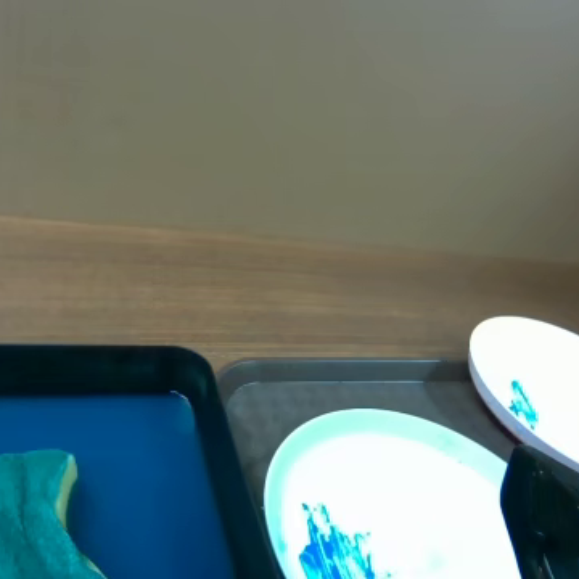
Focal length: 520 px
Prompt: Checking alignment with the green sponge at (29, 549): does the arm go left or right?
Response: Easy: left.

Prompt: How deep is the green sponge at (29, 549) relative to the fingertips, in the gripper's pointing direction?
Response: 8.3 centimeters forward.

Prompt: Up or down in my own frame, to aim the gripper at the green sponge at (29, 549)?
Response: The gripper should go down.

